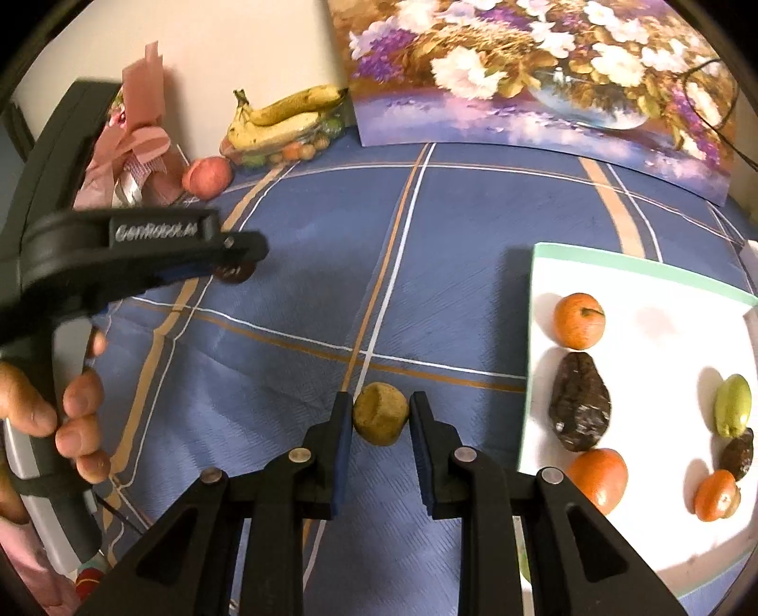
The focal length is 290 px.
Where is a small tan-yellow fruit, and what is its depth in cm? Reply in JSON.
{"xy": [380, 420], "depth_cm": 10.4}
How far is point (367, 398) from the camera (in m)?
0.11
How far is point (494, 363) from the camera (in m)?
0.16
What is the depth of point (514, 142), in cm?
27.5
